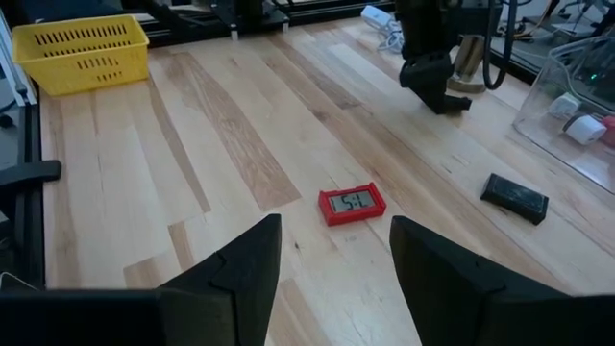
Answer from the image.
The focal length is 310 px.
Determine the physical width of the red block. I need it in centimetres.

3.5

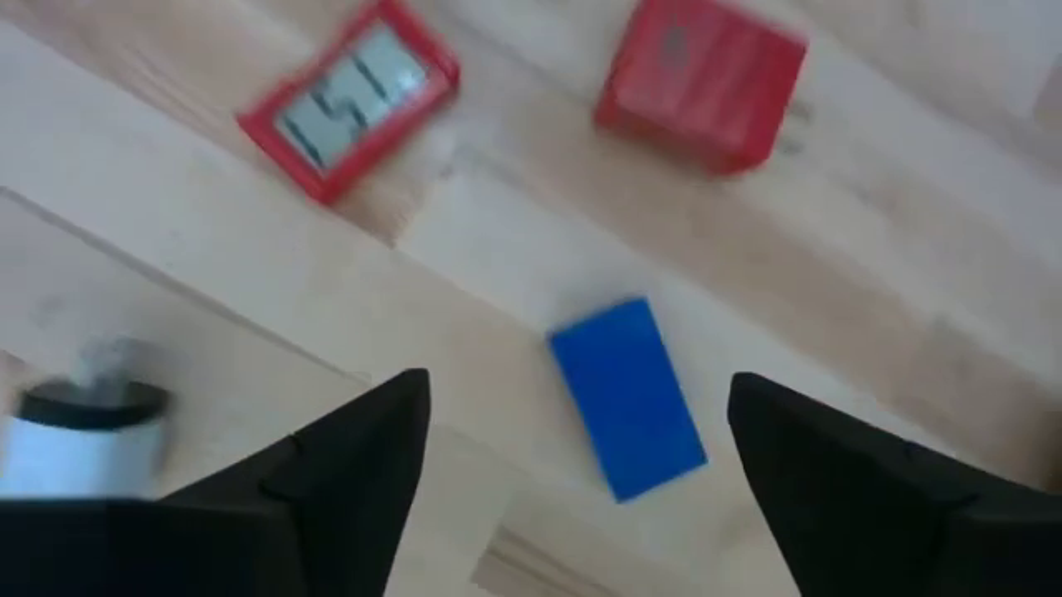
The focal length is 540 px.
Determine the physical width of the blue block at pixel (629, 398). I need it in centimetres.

3.3

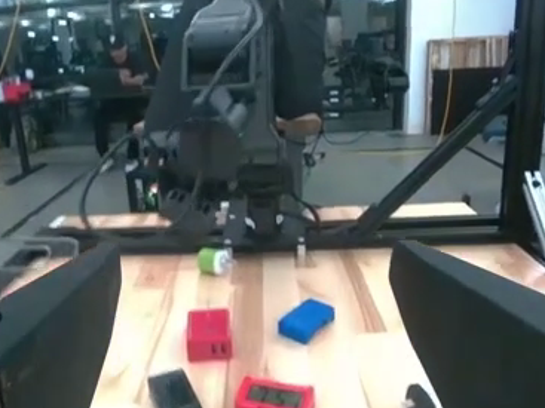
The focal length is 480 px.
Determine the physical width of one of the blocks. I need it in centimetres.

4.5

